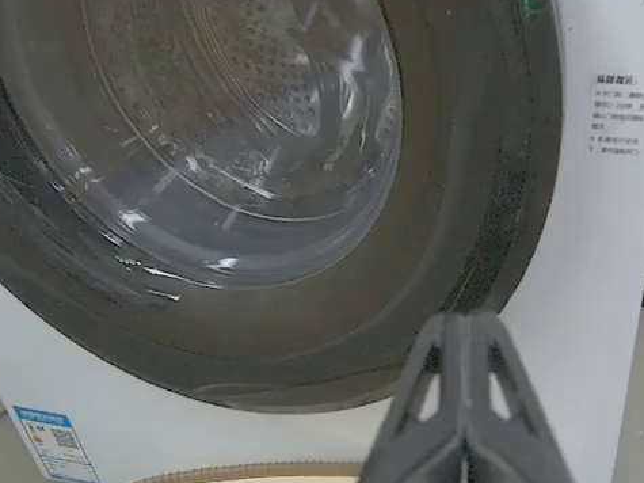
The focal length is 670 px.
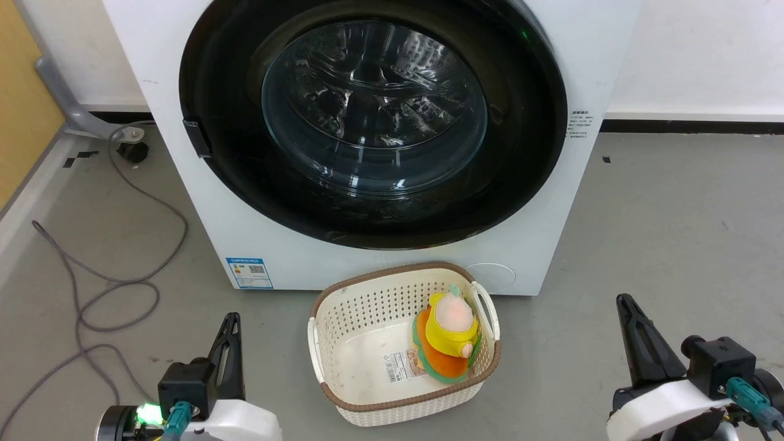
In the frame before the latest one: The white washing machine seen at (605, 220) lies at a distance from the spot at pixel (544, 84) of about 110 millimetres.
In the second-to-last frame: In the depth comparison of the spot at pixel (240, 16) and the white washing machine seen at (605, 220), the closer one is the white washing machine seen at (605, 220).
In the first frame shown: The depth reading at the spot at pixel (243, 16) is 483 millimetres.
